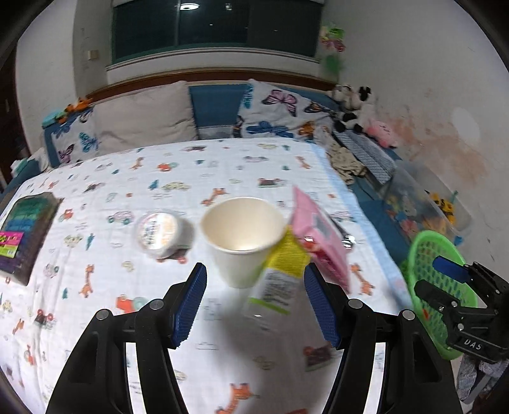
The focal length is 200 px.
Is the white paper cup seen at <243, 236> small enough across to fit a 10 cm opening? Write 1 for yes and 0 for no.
1

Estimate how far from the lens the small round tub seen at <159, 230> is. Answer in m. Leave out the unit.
0.227

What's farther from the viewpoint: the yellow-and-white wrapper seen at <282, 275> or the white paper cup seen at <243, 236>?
white paper cup

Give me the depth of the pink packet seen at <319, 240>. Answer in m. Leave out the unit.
0.177

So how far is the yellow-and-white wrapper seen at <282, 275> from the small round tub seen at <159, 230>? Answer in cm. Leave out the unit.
15.9

